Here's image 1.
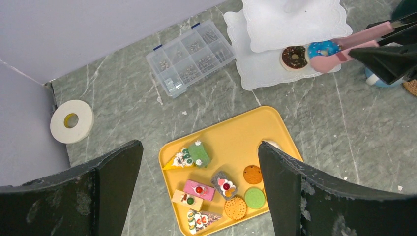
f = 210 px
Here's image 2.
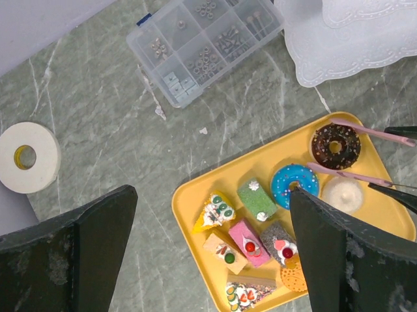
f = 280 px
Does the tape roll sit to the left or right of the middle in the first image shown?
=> Left
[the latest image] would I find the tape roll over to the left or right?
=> Left
